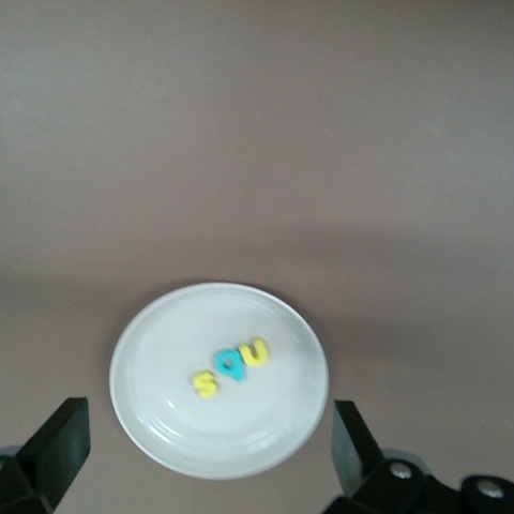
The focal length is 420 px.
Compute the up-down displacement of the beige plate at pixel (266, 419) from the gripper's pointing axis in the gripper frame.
0.128 m down
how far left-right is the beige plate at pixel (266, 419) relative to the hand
0.037 m to the right
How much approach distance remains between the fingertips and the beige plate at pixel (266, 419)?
0.234 m
